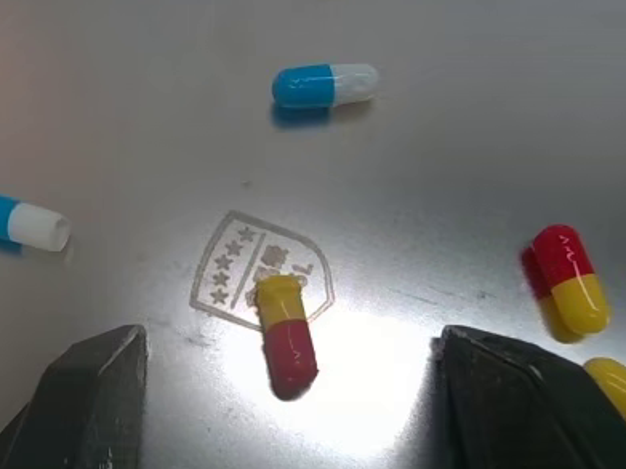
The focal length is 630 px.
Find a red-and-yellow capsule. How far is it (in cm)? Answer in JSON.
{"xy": [280, 309], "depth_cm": 10.6}
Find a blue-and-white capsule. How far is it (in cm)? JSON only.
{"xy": [313, 85], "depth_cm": 11.9}
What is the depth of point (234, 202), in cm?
11.9
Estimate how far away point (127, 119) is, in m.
0.125
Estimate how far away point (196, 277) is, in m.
0.113
